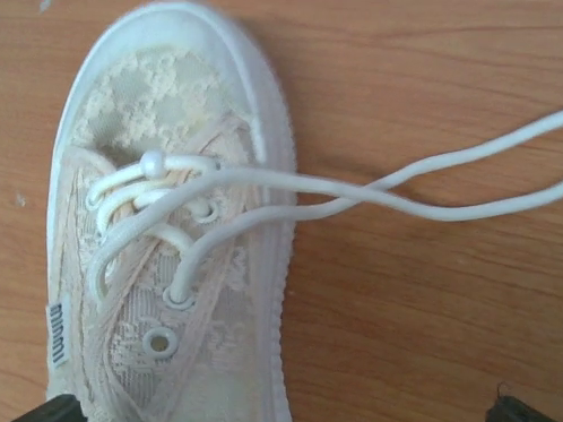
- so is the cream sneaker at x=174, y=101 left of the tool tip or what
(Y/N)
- Y
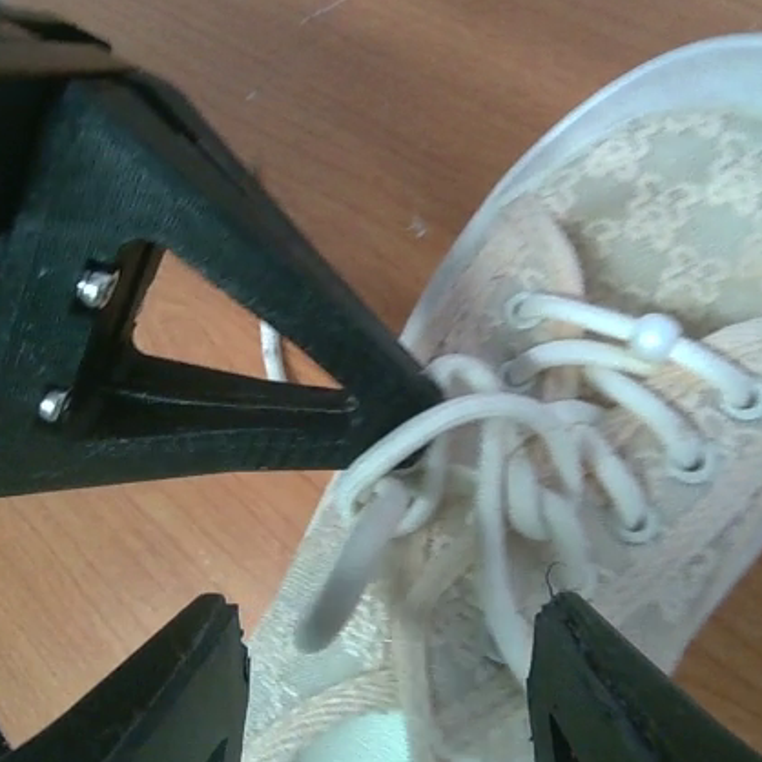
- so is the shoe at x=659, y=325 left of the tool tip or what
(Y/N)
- N
